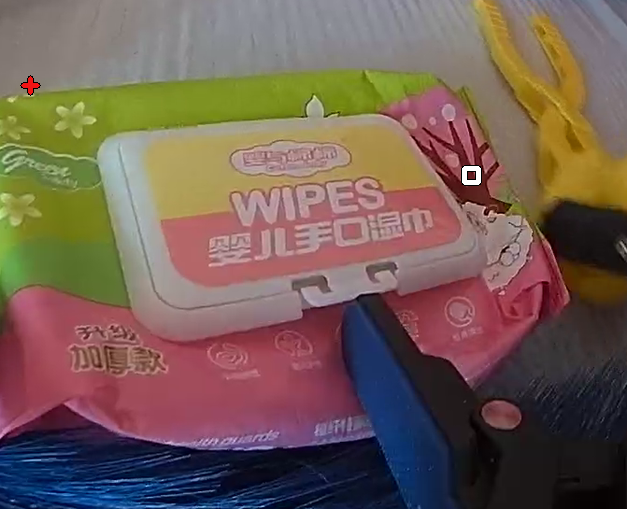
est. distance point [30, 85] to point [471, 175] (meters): 0.155
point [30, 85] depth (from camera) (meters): 0.182
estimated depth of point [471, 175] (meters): 0.169
